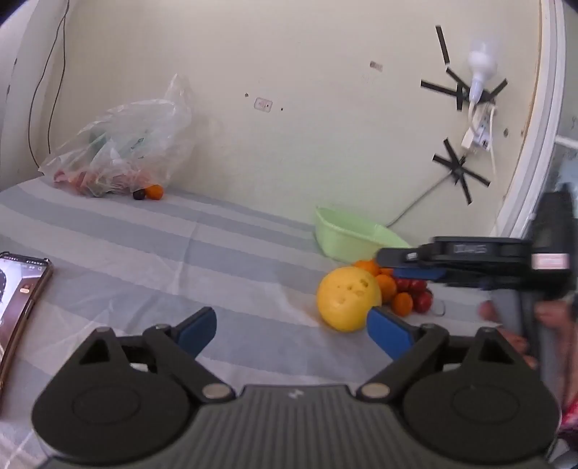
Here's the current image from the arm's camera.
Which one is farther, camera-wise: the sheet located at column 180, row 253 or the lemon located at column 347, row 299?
the sheet

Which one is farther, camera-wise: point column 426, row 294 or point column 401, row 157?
point column 401, row 157

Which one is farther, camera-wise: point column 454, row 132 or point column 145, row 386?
point column 454, row 132

